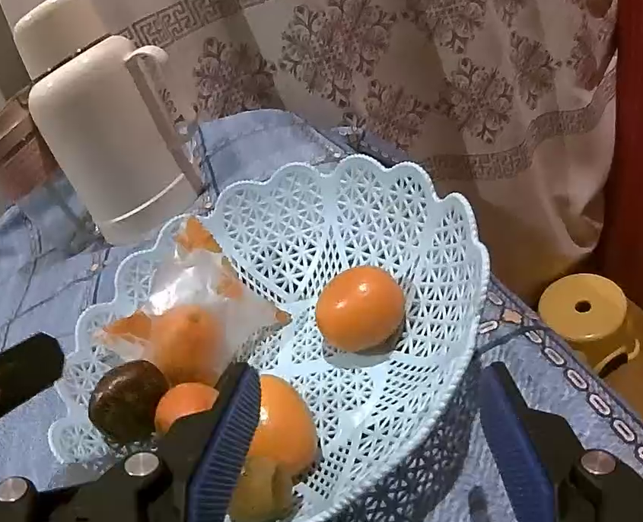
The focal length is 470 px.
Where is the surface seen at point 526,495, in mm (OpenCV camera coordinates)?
(39, 46, 76)

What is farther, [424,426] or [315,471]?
[315,471]

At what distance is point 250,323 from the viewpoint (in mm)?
241

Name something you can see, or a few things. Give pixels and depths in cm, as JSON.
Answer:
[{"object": "dark brown fruit", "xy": [128, 400], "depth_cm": 19.0}, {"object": "pale blue lattice basket", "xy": [432, 244], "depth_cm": 21.4}, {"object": "white thermos", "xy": [105, 138], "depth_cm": 38.2}, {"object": "yellow cap", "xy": [588, 316], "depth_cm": 84.9}]

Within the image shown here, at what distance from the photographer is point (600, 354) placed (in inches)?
32.52

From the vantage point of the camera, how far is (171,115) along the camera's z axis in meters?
0.41

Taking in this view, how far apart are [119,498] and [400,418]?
12.5 cm

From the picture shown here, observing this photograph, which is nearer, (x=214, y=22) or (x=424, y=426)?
(x=424, y=426)

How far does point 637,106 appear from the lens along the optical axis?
0.74 m

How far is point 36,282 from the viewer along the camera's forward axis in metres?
0.45

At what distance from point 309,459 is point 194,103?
57.3cm

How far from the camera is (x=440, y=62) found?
0.66m

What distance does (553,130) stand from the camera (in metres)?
0.77

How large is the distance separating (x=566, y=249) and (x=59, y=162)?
93.8cm

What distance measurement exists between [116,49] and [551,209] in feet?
2.62

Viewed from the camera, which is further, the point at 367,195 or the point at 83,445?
the point at 367,195

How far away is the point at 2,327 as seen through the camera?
0.40 m

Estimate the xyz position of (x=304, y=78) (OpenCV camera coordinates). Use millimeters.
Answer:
(-26, -248, 605)
